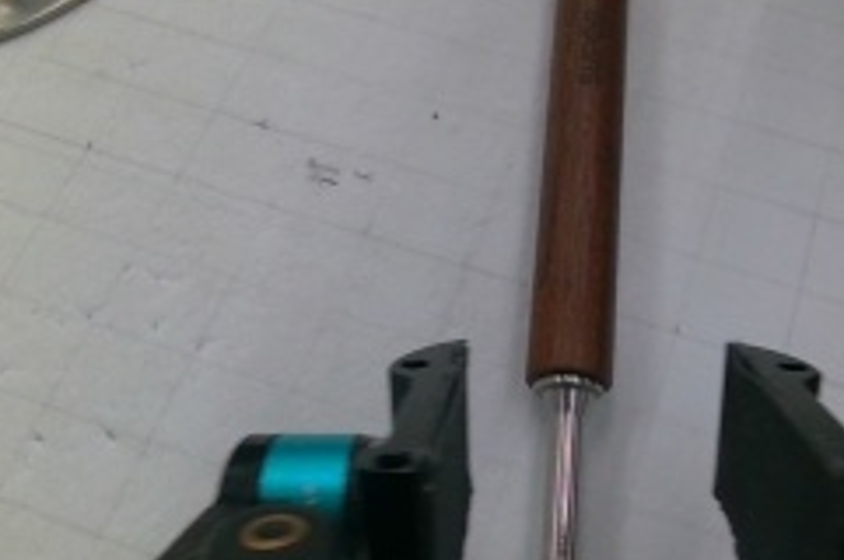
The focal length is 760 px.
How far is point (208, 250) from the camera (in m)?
0.169
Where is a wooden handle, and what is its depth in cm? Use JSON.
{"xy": [569, 348], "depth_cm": 14.7}
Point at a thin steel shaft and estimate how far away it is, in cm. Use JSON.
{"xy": [565, 393], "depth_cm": 15.1}
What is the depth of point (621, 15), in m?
0.177
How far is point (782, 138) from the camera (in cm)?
18.2
